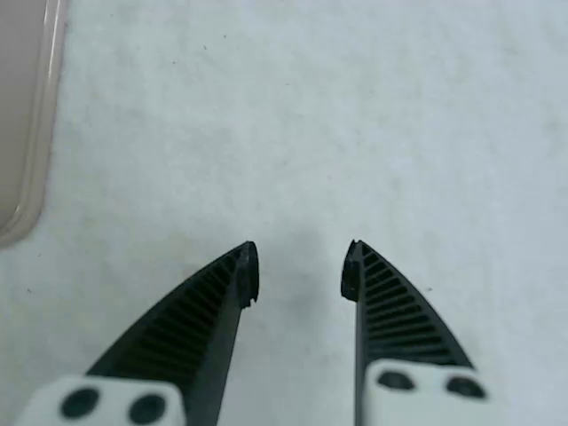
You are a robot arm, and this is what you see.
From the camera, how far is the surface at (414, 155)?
22.7 cm.
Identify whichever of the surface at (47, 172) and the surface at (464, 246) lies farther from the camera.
The surface at (464, 246).
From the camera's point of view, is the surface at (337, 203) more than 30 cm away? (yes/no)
No.
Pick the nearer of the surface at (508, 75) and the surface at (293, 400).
The surface at (293, 400).
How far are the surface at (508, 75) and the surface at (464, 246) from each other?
10.5 cm.
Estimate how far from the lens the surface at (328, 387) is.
20.7 cm.
